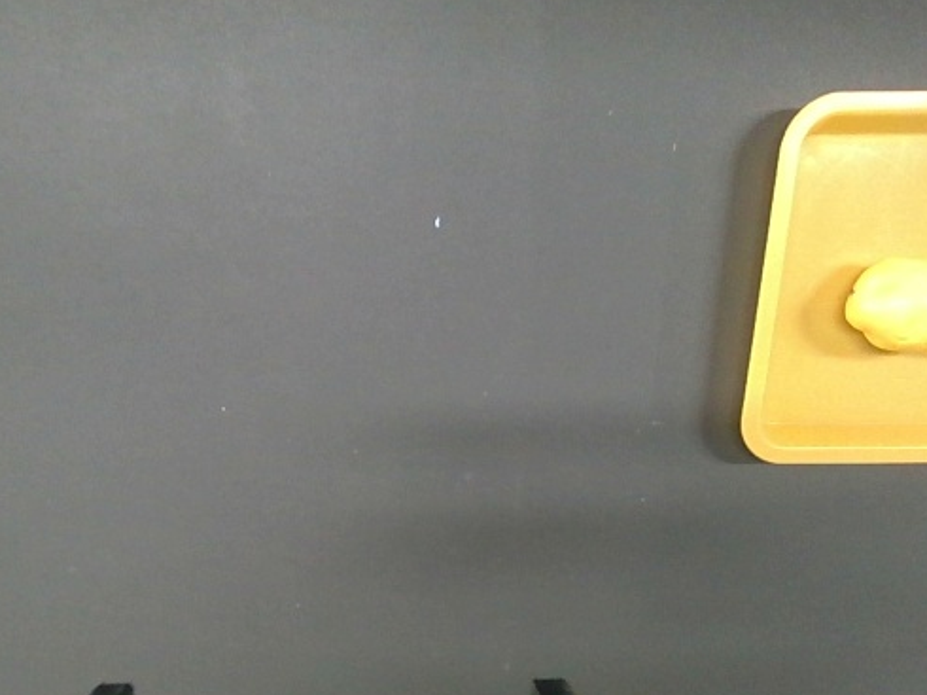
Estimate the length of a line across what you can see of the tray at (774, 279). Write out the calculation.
Real span ~ 26.7 cm
Edges: (860, 93), (860, 463)
Apparent span = 463 - 93 = 370 px
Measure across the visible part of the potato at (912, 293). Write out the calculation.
Real span ~ 6.9 cm
Edges: (912, 258), (912, 353)
Apparent span = 353 - 258 = 95 px
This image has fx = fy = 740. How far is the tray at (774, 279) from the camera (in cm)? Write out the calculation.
Depth = focal length * real span / apparent span = 740 * 26.7 / 370 = 53.4 cm
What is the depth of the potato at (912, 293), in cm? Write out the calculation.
Depth = focal length * real span / apparent span = 740 * 6.9 / 95 = 53.7 cm
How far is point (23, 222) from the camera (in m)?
0.542
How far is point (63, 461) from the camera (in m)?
0.597
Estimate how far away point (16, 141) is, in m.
0.526
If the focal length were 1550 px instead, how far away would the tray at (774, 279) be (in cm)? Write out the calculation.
Depth = focal length * real span / apparent span = 1550 * 26.7 / 370 = 111.9 cm
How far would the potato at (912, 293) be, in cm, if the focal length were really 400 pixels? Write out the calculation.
Depth = focal length * real span / apparent span = 400 * 6.9 / 95 = 29.1 cm
